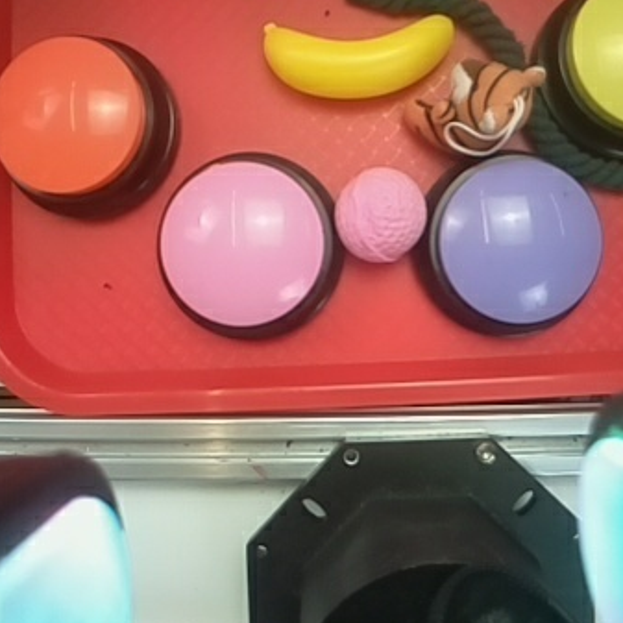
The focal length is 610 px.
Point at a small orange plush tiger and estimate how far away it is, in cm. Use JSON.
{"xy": [483, 115], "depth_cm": 23.9}
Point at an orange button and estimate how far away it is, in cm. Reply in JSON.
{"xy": [67, 115], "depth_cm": 25.5}
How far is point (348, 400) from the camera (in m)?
0.279
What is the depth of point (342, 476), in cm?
27.3
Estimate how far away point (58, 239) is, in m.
0.290
